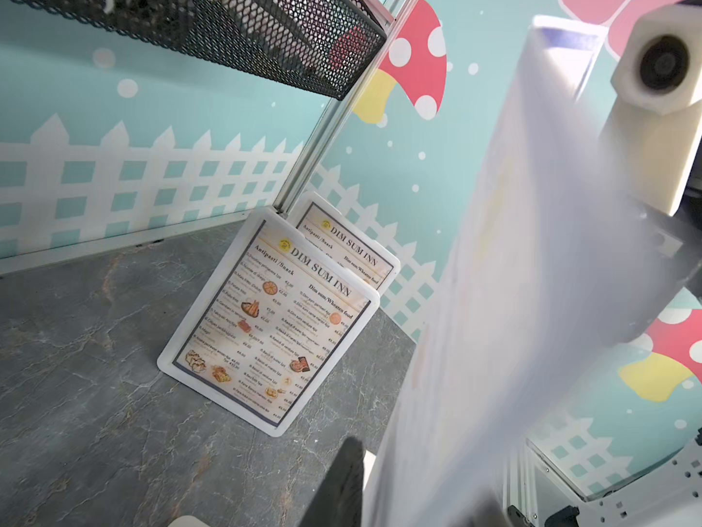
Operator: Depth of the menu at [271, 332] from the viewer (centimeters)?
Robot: about 37.7 centimeters
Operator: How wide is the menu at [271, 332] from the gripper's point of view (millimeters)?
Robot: about 153 millimeters
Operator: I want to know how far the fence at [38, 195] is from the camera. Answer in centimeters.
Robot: about 36.1 centimeters
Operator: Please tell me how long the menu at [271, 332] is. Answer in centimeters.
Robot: about 21.5 centimeters
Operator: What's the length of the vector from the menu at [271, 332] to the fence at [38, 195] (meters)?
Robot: about 0.292 meters
